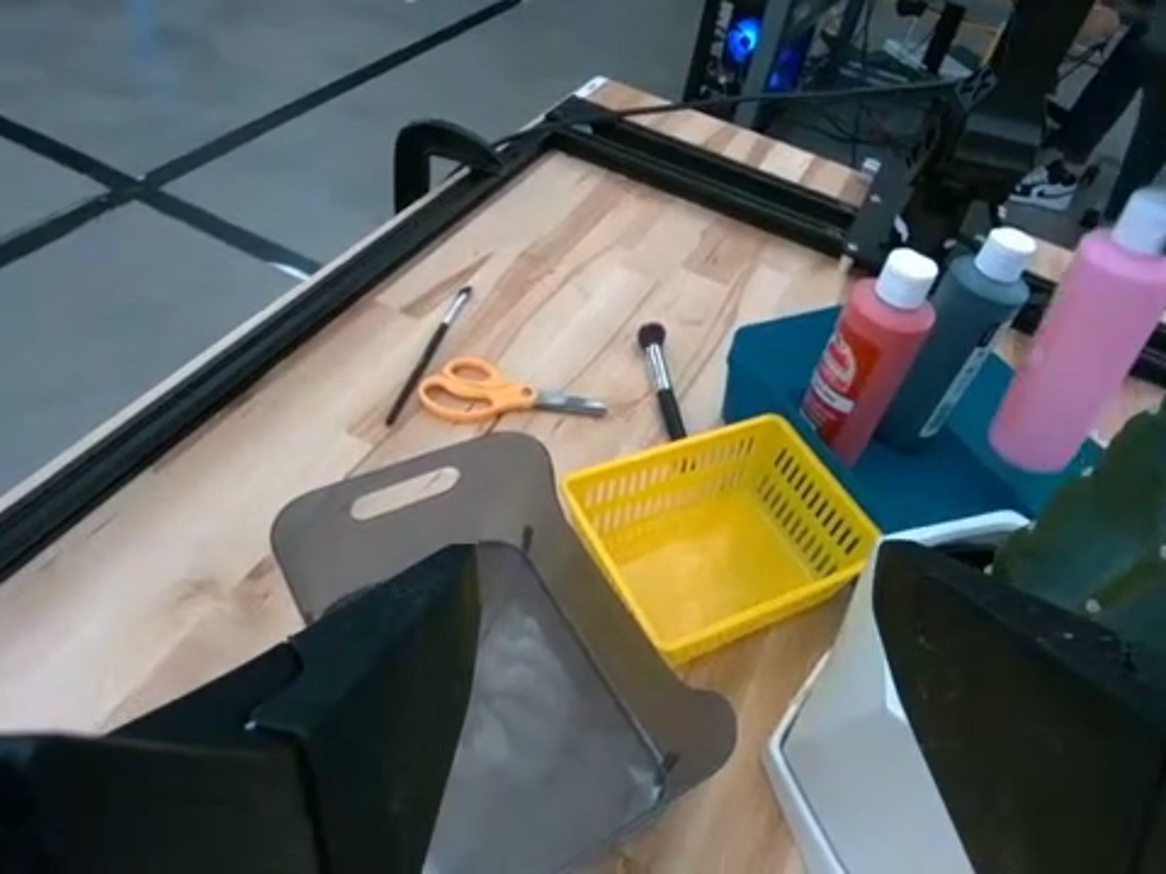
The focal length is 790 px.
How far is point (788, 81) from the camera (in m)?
2.421
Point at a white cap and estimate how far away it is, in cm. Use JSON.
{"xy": [1157, 207], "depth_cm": 35.7}
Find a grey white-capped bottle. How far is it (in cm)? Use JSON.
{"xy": [980, 299], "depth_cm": 47.3}
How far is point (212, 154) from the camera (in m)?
2.261
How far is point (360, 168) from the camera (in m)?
2.340
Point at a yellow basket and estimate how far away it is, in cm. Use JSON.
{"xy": [725, 530], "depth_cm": 48.9}
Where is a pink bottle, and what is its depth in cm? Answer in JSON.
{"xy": [1125, 277], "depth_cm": 37.1}
